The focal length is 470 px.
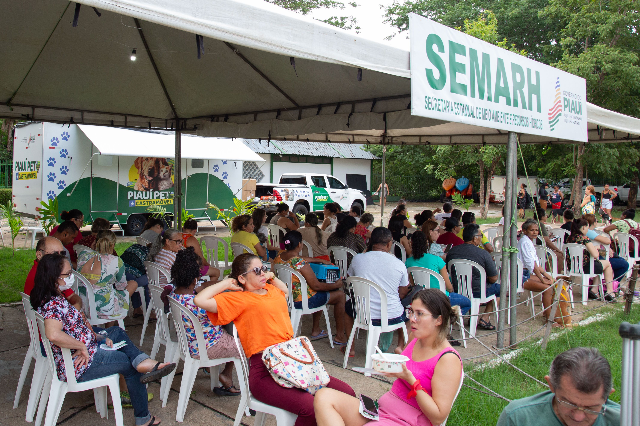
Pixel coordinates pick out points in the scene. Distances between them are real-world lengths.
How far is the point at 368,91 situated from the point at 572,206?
40.8 feet

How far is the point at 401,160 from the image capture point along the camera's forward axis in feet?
89.6

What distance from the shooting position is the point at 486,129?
298 inches

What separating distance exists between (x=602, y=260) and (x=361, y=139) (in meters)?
5.06

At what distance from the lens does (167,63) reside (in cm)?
543

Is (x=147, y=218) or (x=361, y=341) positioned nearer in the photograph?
(x=361, y=341)

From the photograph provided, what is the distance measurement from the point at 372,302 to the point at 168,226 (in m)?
8.07

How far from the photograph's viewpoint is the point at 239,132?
7.17m

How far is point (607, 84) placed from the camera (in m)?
15.2

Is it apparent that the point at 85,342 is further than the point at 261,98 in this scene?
No

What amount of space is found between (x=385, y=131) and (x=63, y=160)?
733 centimetres

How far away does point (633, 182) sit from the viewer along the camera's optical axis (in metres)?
20.4

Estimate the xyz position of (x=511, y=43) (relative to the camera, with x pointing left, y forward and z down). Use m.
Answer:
(-8.88, 21.72, -7.89)

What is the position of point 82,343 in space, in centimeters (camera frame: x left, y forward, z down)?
(140, 272, 77)

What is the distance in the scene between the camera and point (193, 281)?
3.30 meters

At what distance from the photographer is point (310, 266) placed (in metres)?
4.66

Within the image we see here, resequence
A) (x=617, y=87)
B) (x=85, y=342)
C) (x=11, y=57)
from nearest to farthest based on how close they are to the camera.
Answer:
(x=85, y=342), (x=11, y=57), (x=617, y=87)

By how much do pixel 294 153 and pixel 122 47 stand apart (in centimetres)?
1852

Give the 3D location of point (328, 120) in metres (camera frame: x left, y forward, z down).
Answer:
(-0.11, 6.20, -1.24)

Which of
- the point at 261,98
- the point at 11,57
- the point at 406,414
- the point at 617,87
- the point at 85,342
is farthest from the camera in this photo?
the point at 617,87

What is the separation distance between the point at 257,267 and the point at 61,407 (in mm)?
1526

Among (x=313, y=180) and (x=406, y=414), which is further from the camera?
(x=313, y=180)

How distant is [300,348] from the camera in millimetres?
2521
